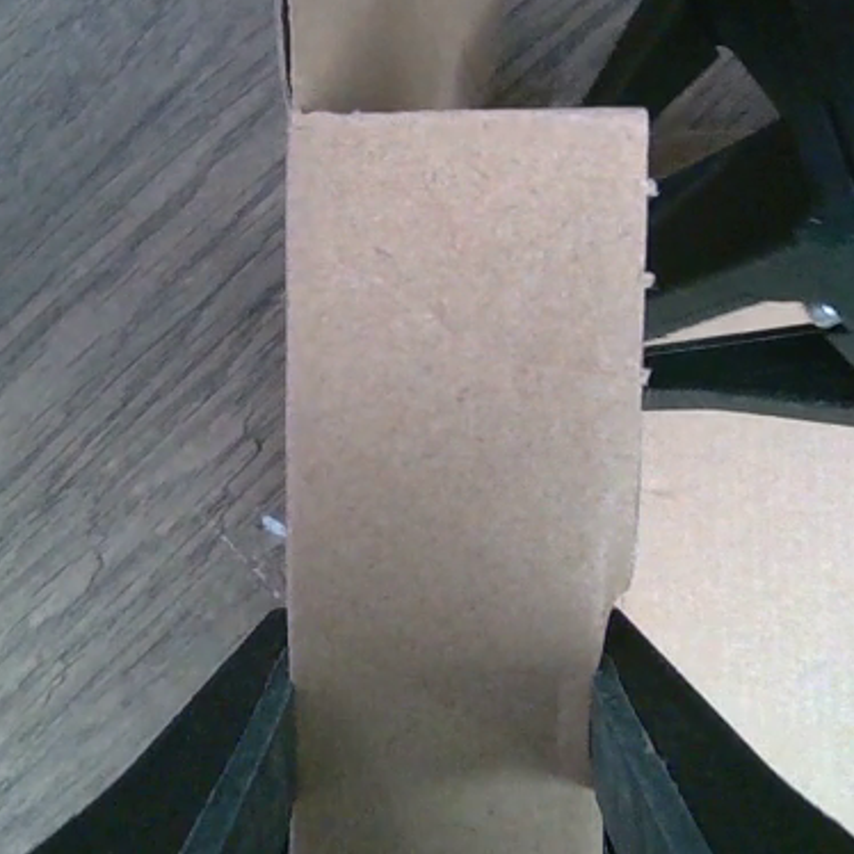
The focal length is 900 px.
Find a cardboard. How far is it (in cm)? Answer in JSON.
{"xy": [466, 243], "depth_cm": 7.3}
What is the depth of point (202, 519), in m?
0.204
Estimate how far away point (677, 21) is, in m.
0.146
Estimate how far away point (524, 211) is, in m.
0.072
